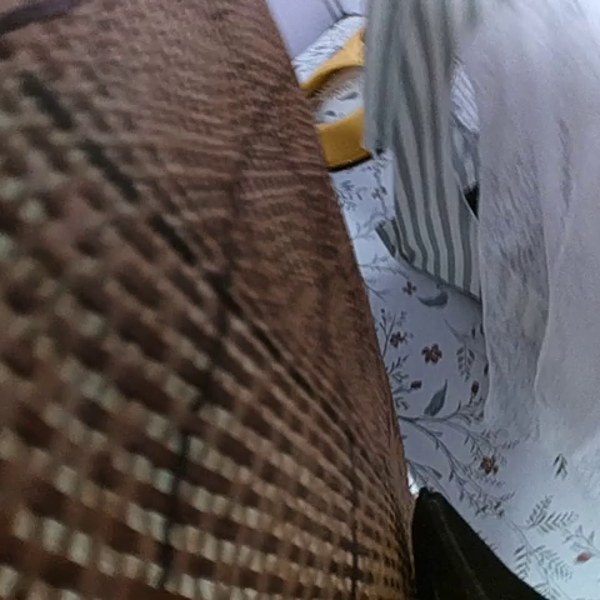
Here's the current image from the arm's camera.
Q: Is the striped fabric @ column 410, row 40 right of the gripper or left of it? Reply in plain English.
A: For alignment with the striped fabric @ column 410, row 40, the direction of travel is right.
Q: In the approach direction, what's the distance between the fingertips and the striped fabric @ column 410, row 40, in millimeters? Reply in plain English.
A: The striped fabric @ column 410, row 40 lies ahead of the gripper tips, along the gripper axis, by 182 mm.
